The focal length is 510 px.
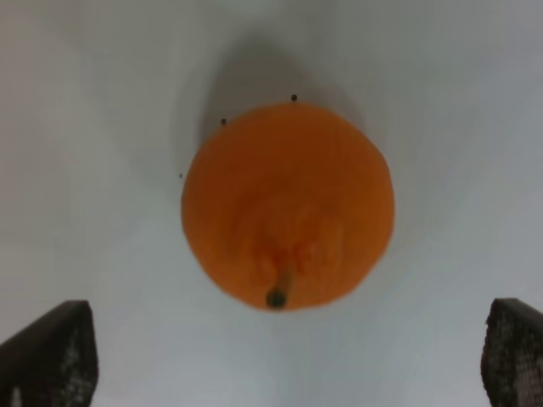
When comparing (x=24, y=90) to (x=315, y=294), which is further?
(x=24, y=90)

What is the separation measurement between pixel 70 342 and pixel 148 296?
0.510 ft

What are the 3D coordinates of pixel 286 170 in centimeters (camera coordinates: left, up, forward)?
(-0.6, 1.2, 16.9)

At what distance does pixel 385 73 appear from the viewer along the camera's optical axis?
22.6 cm

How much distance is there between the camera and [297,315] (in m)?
0.26

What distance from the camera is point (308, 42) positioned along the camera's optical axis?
224 mm

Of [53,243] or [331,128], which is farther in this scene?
[53,243]

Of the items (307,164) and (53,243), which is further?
(53,243)

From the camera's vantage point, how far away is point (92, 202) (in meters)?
0.25

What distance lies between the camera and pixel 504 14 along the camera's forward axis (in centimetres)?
21.8

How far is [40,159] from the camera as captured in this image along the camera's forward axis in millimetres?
243

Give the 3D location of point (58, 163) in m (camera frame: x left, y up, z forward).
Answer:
(0.099, 0.021, 0.243)

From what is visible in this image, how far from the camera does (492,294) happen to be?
0.818ft

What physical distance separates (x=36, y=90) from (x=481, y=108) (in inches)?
7.87

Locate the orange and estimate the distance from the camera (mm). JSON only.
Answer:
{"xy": [288, 205], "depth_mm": 165}

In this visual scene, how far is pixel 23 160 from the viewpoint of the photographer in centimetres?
24.4

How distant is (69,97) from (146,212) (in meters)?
0.06
